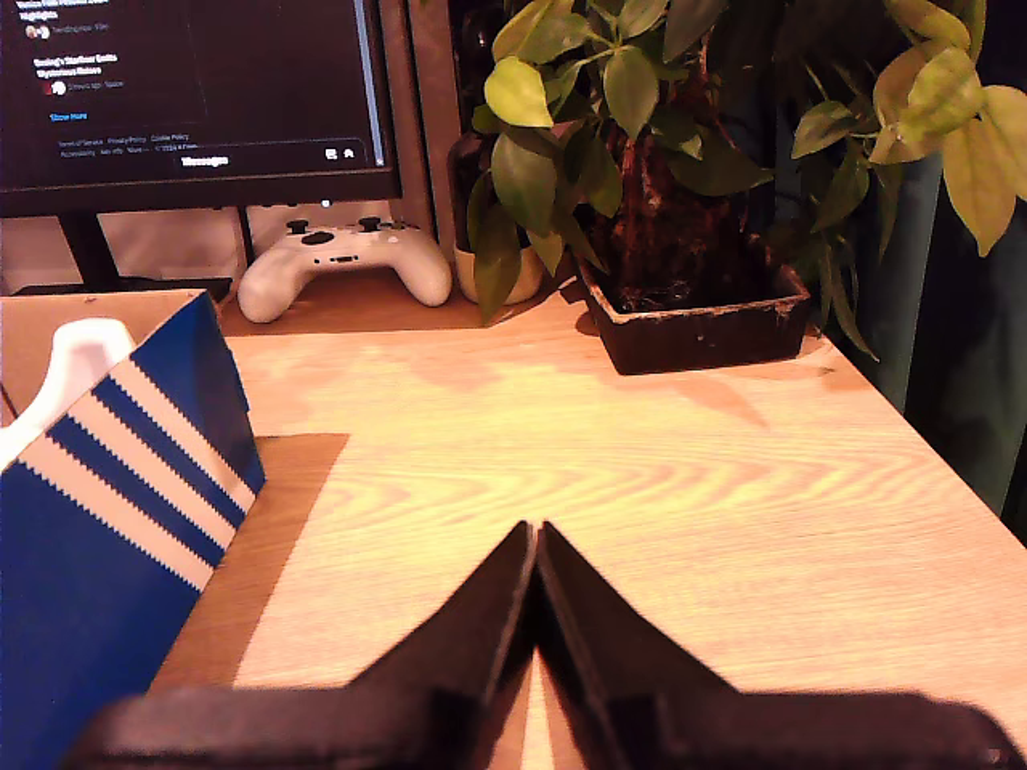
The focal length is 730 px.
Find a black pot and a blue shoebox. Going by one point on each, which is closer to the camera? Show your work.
Black pot: at (700, 321), depth ≈ 43.2 cm
Blue shoebox: at (113, 531), depth ≈ 26.0 cm
Depths: 26.0 < 43.2
Closer to the camera: blue shoebox
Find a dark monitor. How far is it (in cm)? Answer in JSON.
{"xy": [193, 98], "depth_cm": 41.6}
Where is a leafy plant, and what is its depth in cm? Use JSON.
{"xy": [644, 111], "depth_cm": 35.8}
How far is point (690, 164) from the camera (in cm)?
40.8
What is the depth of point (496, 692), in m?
0.085
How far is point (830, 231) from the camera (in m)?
0.427
